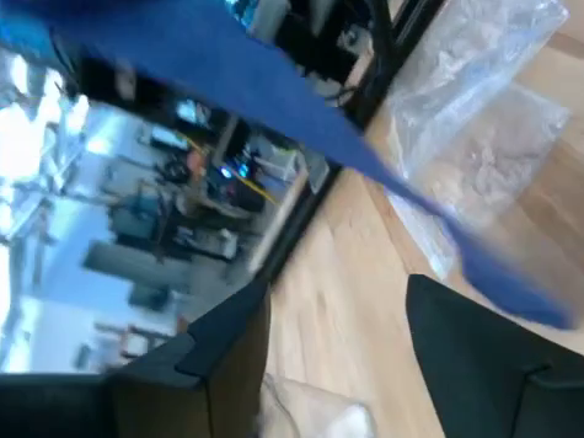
Estimate the distance from the camera to the surface at (x=363, y=350). (Unit: mm)
421 millimeters

camera to the surface at (x=558, y=298) distance pls
(Unit: mm)
241 millimeters

In three-dimensional space, how far apart are the surface at (x=49, y=332) and the surface at (x=526, y=57) (mm)?
4861 millimeters

What's the depth to the surface at (x=46, y=112) (mm)?
4163 millimeters

Where along the depth axis is the surface at (x=526, y=57), counting from the camera (mm)?
325 millimeters

Estimate depth: the surface at (x=130, y=263). (Unit: mm)
4546 millimeters

depth of the surface at (x=49, y=332)
(Unit: mm)
4156 millimeters

Please report the distance between the lens and the surface at (x=422, y=246). (Unit: mm)
381 millimeters

